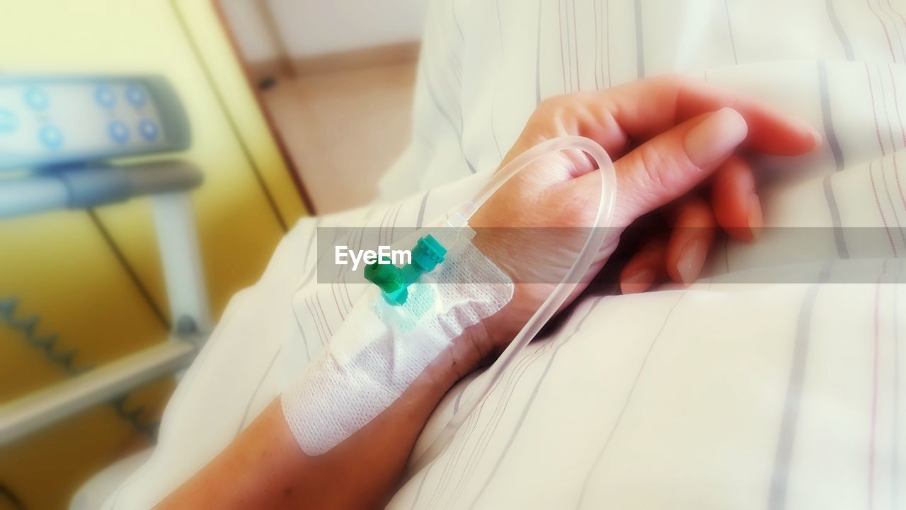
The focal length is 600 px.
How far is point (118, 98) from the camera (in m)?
0.370
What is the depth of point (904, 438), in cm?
15.8
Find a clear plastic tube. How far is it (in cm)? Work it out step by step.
Pixel: (555, 294)
Edges: (416, 468), (589, 139)
Size in the image = √((589 − 416)² + (468 − 139)²) = 372 px
Actual size ≈ 15.5 cm
Depth = focal length × actual size ÷ size in the image = 600 × 15.5 ÷ 372 = 25.0 cm
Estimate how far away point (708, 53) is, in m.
0.283
